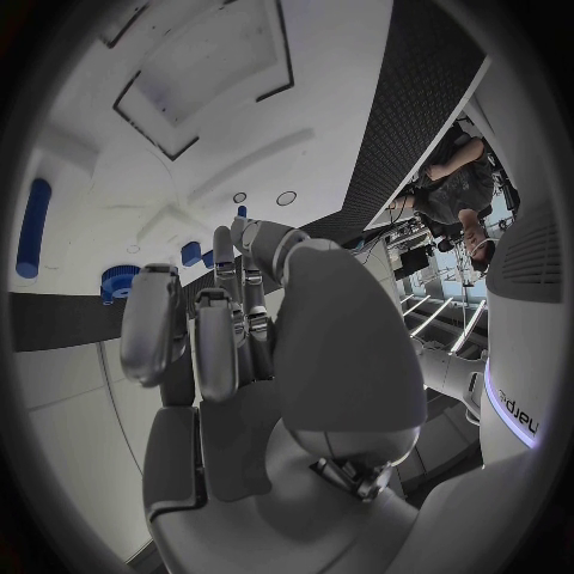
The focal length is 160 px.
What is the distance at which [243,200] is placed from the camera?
14.0cm

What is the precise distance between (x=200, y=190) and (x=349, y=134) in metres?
0.130

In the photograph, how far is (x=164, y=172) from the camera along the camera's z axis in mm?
81

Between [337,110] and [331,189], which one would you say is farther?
[331,189]

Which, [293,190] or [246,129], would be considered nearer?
[246,129]

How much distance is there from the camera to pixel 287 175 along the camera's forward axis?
0.133 meters

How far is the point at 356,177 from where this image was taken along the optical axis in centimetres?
18.1

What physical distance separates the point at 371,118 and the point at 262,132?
0.315 feet

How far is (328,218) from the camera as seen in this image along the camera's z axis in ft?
0.913

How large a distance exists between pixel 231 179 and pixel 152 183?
6.0cm

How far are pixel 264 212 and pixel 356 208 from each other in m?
0.203

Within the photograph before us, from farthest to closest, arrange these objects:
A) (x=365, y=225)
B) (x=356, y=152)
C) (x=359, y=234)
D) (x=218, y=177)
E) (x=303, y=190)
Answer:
1. (x=359, y=234)
2. (x=365, y=225)
3. (x=303, y=190)
4. (x=356, y=152)
5. (x=218, y=177)

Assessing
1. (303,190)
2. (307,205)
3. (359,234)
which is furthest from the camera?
(359,234)

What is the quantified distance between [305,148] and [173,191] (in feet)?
0.354

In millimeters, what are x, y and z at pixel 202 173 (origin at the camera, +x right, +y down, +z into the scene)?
(-60, -65, 98)

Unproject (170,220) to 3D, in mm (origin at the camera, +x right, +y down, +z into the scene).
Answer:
(-104, -47, 120)

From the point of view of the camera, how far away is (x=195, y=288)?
0.357 meters

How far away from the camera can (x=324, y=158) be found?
12.8 centimetres

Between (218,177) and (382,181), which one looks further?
(382,181)

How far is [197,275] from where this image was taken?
0.286m

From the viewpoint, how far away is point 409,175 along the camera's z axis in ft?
0.661

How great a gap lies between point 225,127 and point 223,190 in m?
0.049

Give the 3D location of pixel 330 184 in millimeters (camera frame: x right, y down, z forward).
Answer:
(55, -95, 172)
